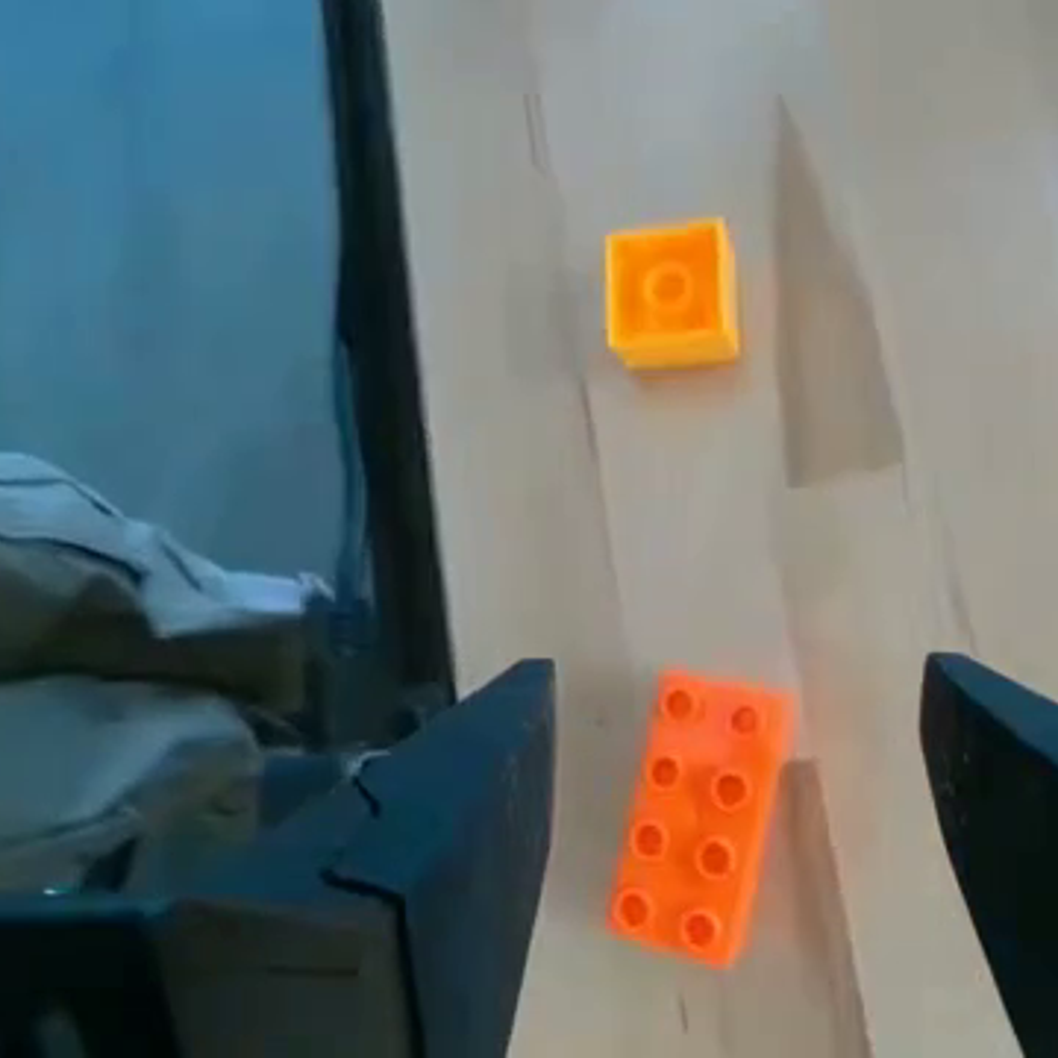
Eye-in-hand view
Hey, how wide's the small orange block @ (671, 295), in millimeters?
roughly 34 millimeters

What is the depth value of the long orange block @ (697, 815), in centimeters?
The long orange block @ (697, 815) sits about 22 centimeters away.

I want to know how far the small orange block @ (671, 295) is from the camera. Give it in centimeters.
It's roughly 24 centimeters from the lens.

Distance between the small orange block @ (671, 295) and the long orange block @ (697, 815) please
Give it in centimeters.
roughly 13 centimeters

